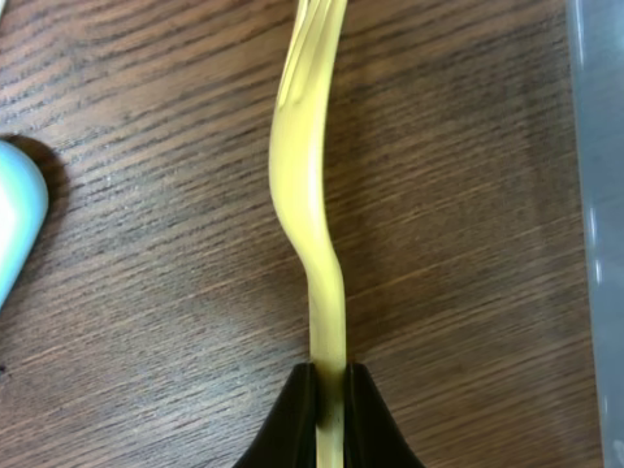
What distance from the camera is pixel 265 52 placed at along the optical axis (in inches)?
3.43

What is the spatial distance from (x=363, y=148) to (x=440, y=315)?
4.6 cm

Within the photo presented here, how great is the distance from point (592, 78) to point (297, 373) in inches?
3.56

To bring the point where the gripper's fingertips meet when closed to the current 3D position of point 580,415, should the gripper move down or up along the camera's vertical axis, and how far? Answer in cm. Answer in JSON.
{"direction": "down", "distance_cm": 1.8}

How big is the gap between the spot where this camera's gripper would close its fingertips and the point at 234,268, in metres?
0.04

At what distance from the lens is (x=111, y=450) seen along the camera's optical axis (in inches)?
4.48

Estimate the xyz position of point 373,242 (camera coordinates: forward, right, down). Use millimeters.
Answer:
(99, 15, 2)

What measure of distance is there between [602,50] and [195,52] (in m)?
0.09

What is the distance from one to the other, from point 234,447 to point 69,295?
0.190 ft

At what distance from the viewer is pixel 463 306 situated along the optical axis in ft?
0.34

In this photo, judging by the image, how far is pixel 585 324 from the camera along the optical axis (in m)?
0.11

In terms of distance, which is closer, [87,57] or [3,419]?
[87,57]

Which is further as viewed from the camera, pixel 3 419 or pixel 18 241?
pixel 3 419

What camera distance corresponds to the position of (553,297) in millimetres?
104

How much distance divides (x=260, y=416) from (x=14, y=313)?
64 millimetres

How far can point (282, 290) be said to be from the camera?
4.01 inches

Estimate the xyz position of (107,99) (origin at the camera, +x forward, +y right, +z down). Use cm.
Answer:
(8.9, -4.2, -2.8)

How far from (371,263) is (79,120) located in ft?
0.23

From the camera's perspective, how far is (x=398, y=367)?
10.9 cm

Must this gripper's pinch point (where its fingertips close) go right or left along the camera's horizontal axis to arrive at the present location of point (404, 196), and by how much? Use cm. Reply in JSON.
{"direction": "right", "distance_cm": 1.7}

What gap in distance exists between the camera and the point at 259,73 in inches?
3.47

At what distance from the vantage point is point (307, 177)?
0.285 feet

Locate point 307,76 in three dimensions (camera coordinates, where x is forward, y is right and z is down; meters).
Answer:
(0.084, -0.001, -0.031)

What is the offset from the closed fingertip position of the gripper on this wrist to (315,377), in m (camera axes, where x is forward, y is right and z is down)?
(-0.002, -0.003, -0.002)

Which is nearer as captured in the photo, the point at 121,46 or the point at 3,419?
the point at 121,46
